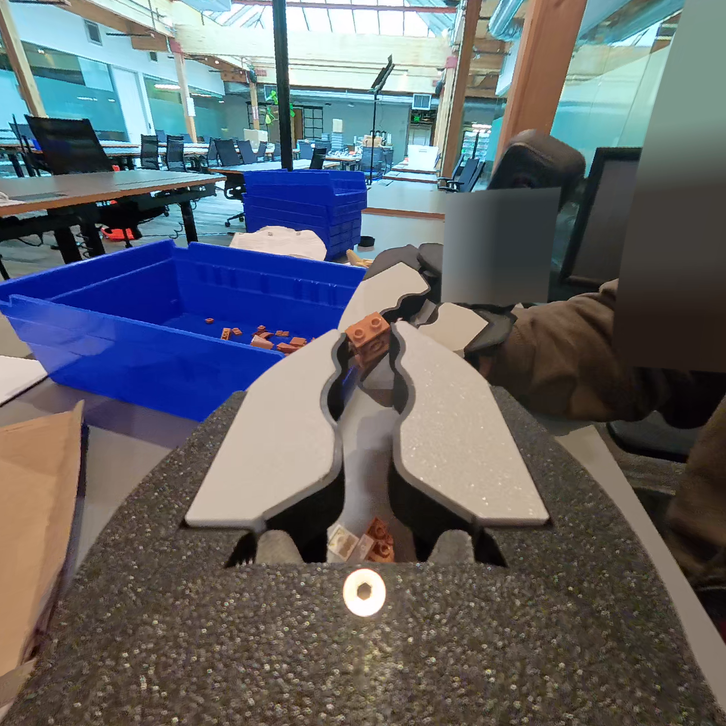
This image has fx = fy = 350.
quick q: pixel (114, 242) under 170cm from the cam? no
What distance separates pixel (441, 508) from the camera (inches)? 2.6in
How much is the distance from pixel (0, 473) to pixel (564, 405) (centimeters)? 46.7cm
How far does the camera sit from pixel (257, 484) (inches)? 2.8in
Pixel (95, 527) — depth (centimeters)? 23.3cm
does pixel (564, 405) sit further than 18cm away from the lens yes
